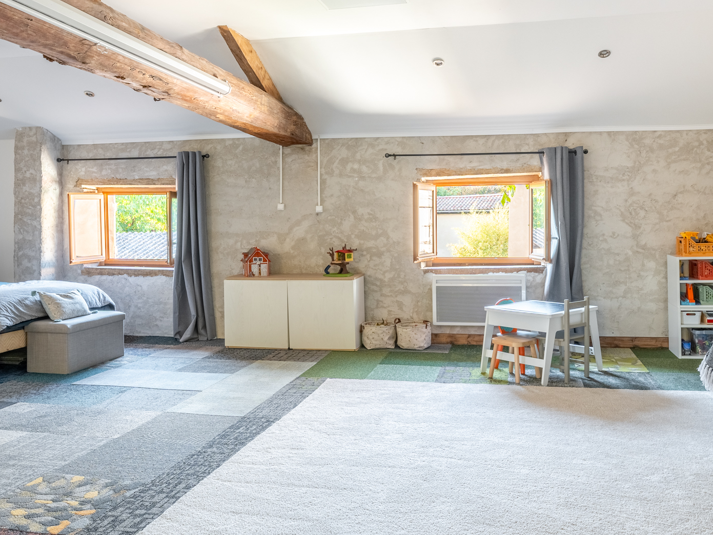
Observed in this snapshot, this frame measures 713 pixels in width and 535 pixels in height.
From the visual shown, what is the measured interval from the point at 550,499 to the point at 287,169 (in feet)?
15.9

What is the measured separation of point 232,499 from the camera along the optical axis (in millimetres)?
2914

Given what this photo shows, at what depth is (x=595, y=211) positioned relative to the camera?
6473mm

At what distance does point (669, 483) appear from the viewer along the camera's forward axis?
3053 millimetres

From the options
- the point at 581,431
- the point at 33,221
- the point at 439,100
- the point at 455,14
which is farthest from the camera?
the point at 33,221

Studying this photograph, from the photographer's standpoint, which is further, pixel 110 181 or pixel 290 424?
pixel 110 181

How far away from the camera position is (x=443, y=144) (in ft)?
22.0

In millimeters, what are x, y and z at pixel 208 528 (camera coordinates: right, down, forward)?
(-565, 992, 2645)

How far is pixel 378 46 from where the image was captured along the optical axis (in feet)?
17.3

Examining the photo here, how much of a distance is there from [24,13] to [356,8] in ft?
7.36

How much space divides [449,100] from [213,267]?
3004mm

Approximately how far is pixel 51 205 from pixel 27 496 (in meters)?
5.12

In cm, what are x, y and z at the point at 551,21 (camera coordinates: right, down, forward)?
(140, -177, 484)

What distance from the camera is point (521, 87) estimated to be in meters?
5.82

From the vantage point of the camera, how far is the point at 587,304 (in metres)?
5.14

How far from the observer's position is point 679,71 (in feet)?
17.9

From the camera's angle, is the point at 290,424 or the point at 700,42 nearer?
the point at 290,424

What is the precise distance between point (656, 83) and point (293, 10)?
313 centimetres

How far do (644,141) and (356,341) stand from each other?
3.29m

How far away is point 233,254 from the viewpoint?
23.6 feet

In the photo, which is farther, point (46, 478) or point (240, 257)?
point (240, 257)

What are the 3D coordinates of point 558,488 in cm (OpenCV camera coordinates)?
(88, 96, 301)

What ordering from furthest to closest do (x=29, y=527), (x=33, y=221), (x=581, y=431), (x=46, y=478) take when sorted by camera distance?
1. (x=33, y=221)
2. (x=581, y=431)
3. (x=46, y=478)
4. (x=29, y=527)
